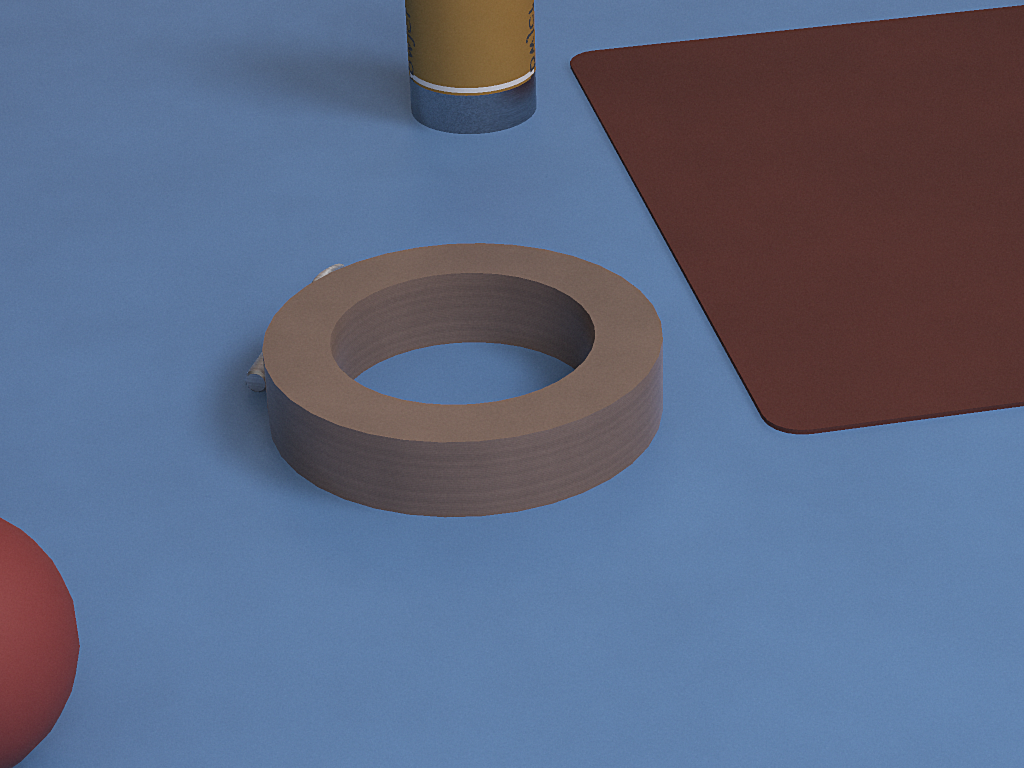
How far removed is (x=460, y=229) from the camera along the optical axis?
804 mm

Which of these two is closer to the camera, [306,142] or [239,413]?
[239,413]

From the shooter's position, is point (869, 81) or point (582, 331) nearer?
point (582, 331)

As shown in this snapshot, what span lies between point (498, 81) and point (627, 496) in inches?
9.54

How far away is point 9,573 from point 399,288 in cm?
21.1

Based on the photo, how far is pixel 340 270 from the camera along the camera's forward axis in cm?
73.1

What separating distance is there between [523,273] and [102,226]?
167 millimetres

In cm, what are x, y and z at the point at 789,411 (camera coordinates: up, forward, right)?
(-0.8, 69.7, 8.0)

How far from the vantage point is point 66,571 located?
2.104ft

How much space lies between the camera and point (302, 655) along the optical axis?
0.607 m

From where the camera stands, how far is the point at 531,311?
72.8 cm

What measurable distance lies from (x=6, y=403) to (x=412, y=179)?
0.184 metres

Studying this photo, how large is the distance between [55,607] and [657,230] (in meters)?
0.310

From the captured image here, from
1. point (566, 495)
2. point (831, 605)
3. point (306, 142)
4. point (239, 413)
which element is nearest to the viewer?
point (831, 605)

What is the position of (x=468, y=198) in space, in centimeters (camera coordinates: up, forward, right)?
(6.3, 82.4, -1.5)

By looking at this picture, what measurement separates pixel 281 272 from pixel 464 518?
157 millimetres

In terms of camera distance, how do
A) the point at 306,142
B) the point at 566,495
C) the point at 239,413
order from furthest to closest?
1. the point at 306,142
2. the point at 239,413
3. the point at 566,495

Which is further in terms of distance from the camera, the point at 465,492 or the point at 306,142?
the point at 306,142

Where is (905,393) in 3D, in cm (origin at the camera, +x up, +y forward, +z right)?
(-0.3, 70.3, 11.4)

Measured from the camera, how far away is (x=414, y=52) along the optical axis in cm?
86.5

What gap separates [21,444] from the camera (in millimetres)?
697

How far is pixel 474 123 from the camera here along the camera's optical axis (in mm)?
866

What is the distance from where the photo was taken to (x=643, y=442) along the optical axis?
0.682 metres
